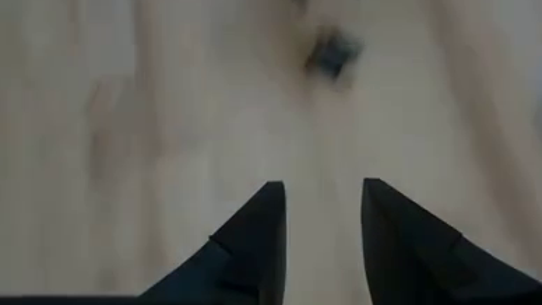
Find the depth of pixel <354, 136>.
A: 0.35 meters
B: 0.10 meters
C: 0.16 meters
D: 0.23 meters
A
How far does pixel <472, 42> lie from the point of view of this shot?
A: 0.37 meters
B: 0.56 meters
A
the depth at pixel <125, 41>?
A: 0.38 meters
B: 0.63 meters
A
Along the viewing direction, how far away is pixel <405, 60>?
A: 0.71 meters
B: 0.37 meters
B
